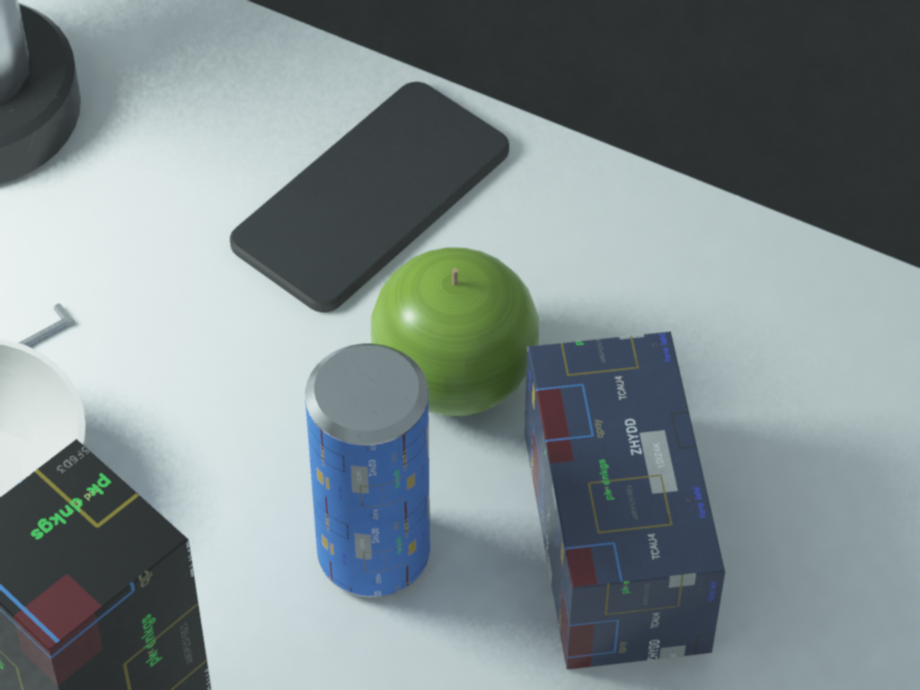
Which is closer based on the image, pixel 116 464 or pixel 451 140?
pixel 116 464

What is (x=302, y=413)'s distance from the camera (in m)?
1.268

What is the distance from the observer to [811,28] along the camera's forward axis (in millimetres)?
2495

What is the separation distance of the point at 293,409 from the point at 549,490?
0.516 ft

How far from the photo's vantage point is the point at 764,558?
122.0 cm

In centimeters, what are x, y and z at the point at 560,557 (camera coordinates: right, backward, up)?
(4.5, -116.1, -9.5)

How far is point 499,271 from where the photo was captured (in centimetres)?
123.3

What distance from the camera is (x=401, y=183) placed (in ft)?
4.408

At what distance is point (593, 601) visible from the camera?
113.7 cm

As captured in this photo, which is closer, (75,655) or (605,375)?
(75,655)

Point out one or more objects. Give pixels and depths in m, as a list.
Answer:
- can (369, 468): 1.115 m
- phone (368, 196): 1.338 m

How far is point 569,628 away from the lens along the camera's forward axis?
3.788 feet

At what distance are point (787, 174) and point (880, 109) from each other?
12.3cm

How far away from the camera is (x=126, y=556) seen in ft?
3.285

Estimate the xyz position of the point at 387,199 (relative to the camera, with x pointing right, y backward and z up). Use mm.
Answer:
(-37, -1337, 75)

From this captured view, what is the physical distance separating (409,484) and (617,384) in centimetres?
11.6

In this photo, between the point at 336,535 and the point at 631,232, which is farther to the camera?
the point at 631,232

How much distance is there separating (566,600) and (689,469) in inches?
3.17
